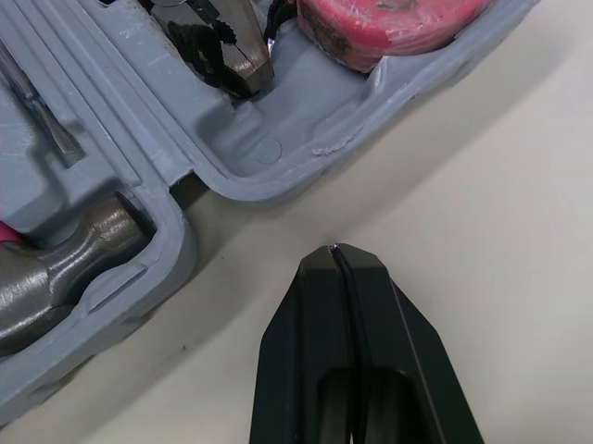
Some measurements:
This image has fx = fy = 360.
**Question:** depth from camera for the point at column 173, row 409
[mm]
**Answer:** About 93 mm.

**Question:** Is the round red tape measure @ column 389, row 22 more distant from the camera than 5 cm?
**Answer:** Yes.

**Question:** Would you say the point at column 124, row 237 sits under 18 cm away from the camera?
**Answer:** Yes.

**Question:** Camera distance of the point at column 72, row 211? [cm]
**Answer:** About 9.8 cm.

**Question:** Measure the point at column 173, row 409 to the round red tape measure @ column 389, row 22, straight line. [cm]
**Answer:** About 11.4 cm.

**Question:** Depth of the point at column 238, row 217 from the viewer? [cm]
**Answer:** About 10.5 cm.

